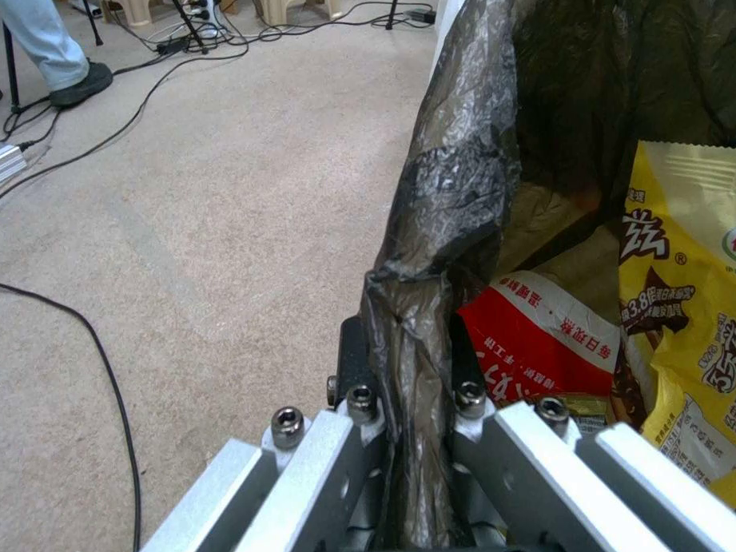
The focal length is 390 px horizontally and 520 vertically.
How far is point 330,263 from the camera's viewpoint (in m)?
0.733

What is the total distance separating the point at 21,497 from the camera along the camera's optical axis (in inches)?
19.02

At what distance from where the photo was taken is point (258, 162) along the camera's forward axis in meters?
0.982

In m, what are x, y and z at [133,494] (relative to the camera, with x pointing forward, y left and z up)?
(0.485, 0.297, -0.208)

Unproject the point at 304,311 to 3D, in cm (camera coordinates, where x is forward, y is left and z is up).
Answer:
(66.1, 10.8, -4.6)

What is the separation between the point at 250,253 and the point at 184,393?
0.842 feet

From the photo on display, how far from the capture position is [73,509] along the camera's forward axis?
473mm

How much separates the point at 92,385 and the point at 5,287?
0.325m

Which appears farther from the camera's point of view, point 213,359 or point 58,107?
point 58,107

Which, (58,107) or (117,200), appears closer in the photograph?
(117,200)

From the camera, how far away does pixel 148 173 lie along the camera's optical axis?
0.971 metres

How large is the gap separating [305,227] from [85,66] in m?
1.083

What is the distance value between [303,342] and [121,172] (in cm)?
70.2

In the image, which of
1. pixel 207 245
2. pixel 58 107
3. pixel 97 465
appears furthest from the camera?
pixel 58 107

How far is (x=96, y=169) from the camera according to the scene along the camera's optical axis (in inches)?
39.33

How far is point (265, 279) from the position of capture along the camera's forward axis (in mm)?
717

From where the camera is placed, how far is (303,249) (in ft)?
2.504
